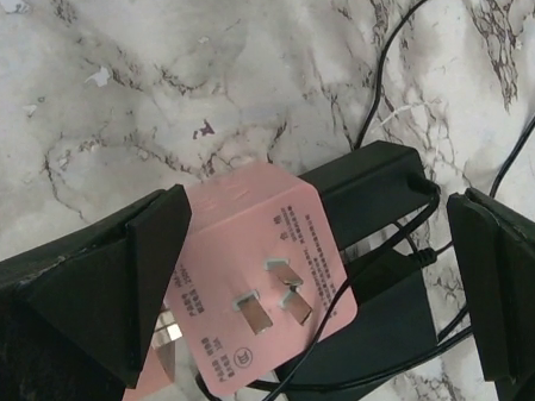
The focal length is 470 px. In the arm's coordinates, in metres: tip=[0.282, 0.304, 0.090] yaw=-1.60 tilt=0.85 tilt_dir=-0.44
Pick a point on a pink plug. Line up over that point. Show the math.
Pink plug: pixel (262, 268)
Spot straight below the gripper: (302, 192)
Error right in the image ≈ -0.015 m
Error up in the image ≈ -0.024 m
Image right, in the arm's axes = (cos(yaw), sin(yaw)) = (cos(-1.60), sin(-1.60)) = (-0.029, -1.000)
Image up, in the arm's axes = (-sin(yaw), cos(yaw)) = (1.000, -0.029)
Move = error right × image right + error up × image up = -0.015 × (-0.029, -1.000) + (-0.024) × (1.000, -0.029) = (-0.024, 0.016) m
Target = tip + move = (0.282, 0.304) + (-0.024, 0.016) = (0.258, 0.320) m
Distance to move = √((-0.024)² + 0.016²) = 0.029 m
Lined up before moving (within 0.02 m)? 0.029 ≥ 0.02, so no
